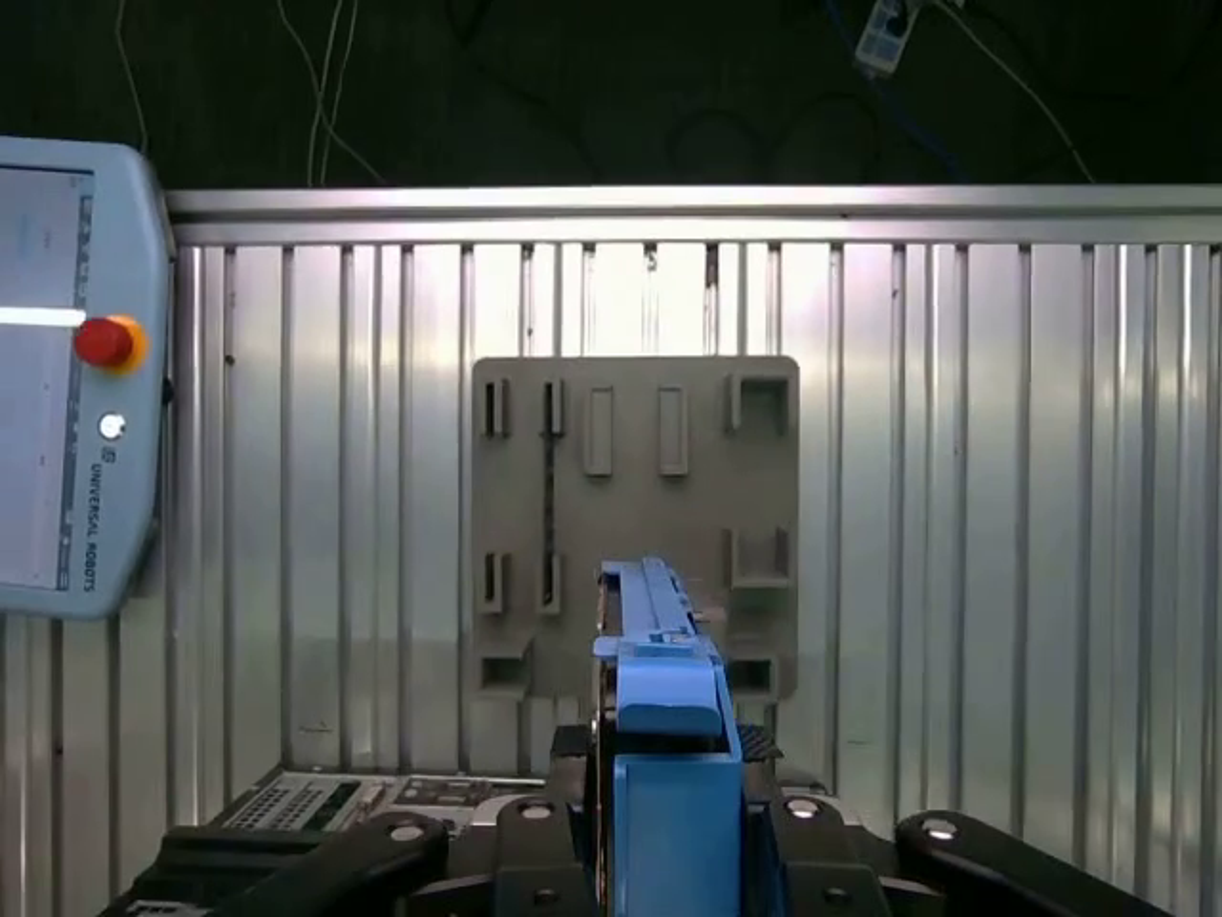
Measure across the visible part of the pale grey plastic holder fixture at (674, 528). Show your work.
Real span ≈ 20.6 cm
Edge pixels: (472, 527), (797, 530)
Span in pixels = sqrt((797 - 472)^2 + (530 - 527)^2) = 325 px
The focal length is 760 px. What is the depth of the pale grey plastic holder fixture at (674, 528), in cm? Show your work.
Depth = focal length * real span / span in pixels = 760 * 20.6 / 325 = 48.2 cm
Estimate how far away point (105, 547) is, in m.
0.464
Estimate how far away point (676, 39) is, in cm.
131.0
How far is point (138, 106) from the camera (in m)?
1.366
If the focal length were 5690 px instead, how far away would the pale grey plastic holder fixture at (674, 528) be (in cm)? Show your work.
Depth = focal length * real span / span in pixels = 5690 * 20.6 / 325 = 360.7 cm
